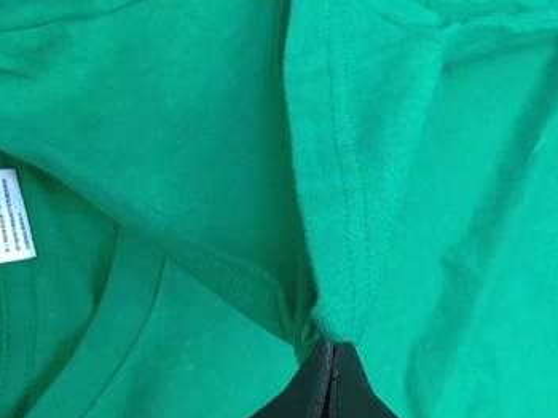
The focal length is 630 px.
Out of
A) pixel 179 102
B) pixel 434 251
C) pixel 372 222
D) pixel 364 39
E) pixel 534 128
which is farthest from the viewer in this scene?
pixel 534 128

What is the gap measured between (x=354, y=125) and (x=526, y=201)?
15.2cm

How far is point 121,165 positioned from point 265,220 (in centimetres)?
5.3

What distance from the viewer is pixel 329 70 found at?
0.246 meters

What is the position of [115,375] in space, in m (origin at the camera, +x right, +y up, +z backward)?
(-0.061, -0.063, -0.237)

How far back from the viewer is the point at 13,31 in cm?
21.7

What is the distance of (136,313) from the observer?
0.241m

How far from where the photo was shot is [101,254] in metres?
0.237

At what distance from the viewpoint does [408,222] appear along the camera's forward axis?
304mm

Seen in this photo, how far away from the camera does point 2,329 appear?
0.222 metres

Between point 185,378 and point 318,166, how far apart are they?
0.101 metres

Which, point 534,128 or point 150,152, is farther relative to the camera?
point 534,128

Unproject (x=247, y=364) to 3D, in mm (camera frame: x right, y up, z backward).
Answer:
(-13, -66, -264)

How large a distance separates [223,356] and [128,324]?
4.2 centimetres

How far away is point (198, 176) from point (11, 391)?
99mm

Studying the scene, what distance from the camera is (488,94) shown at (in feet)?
1.074

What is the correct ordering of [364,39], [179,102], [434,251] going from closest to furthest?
[179,102] < [364,39] < [434,251]

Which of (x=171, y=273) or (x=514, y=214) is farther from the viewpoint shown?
(x=514, y=214)

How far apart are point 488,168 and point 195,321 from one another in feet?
0.581

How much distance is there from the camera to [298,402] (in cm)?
10.0

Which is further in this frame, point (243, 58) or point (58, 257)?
point (243, 58)

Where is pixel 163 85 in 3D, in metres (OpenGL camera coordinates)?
(-0.041, 0.044, -0.238)

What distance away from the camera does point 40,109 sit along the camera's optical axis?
0.713ft
